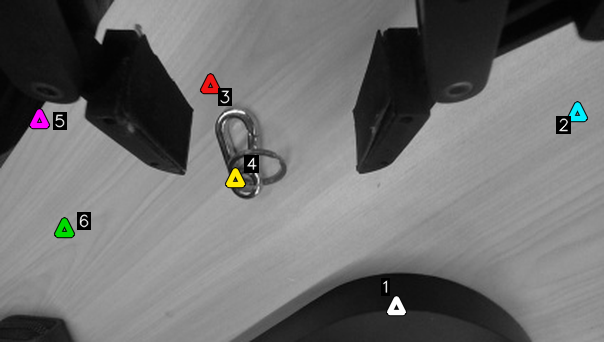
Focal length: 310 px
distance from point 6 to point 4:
13.9 cm
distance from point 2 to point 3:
17.0 cm
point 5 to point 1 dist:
23.0 cm
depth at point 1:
14.9 cm
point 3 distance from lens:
16.0 cm
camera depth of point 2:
13.3 cm
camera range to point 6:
21.2 cm
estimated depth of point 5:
18.6 cm
